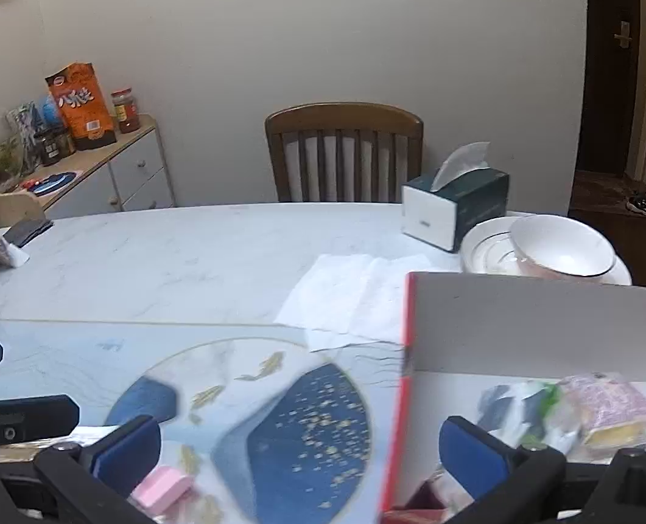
* **measured depth of the point at column 422, row 66 (centimetres):** 116
* **distance from camera to the point at column 88, row 157 (centimetres):** 108
* **the point at column 448, row 62 depth (from camera) (centimetres):** 114
* **the point at column 419, row 75 vs the point at column 234, row 478 farther:** point at column 419, row 75
* **sensor-to-point at column 192, row 141 distance (centimetres):** 135
